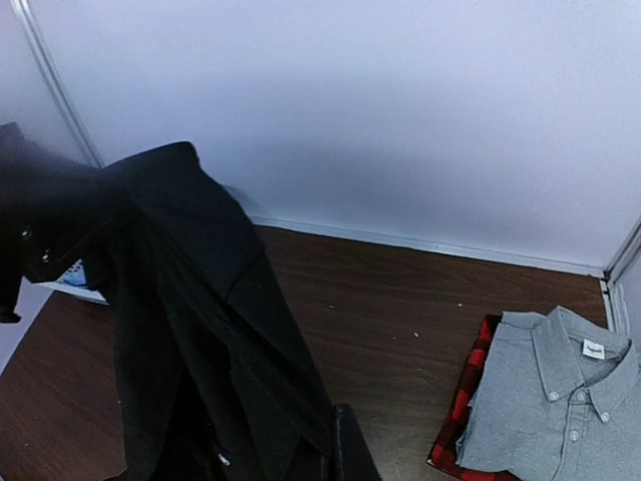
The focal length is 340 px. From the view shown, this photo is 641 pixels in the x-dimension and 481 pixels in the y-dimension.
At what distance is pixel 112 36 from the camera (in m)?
0.469

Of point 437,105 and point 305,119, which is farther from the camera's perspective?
point 305,119

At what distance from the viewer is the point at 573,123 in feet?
1.160

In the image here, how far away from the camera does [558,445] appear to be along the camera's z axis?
0.857 ft

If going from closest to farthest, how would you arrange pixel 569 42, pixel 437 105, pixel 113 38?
pixel 569 42 → pixel 437 105 → pixel 113 38

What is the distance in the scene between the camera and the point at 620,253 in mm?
446

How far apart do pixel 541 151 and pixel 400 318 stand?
319 millimetres

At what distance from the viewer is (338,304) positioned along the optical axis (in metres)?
0.515

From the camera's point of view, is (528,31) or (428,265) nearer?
(528,31)

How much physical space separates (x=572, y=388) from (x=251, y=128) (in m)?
0.603

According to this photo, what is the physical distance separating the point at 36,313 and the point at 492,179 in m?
0.948

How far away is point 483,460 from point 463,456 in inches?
0.91

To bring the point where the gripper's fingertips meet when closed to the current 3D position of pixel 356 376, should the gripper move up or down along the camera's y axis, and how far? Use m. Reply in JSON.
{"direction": "down", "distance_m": 0.131}

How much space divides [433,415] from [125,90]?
0.773 m

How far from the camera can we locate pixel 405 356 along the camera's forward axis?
0.442 meters

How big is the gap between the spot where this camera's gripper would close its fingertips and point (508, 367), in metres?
0.359

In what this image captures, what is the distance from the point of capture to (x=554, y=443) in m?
0.264

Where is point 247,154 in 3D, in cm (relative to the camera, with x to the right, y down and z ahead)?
(-13.9, -15.0, 58.8)

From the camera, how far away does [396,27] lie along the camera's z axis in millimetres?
358

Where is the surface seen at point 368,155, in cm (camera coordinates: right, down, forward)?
(6.6, -12.8, 51.2)

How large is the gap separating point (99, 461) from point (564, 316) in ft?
2.256

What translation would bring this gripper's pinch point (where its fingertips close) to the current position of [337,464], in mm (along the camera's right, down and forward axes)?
(1, -6, -30)

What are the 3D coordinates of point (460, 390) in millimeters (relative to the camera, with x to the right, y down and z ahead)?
(166, 187, 369)

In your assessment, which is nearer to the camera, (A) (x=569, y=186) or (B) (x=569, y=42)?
(B) (x=569, y=42)

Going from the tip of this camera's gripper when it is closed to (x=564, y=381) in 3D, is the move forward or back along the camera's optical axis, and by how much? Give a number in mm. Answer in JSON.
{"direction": "forward", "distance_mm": 217}

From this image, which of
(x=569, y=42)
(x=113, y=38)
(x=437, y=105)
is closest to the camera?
(x=569, y=42)

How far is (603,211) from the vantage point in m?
0.418
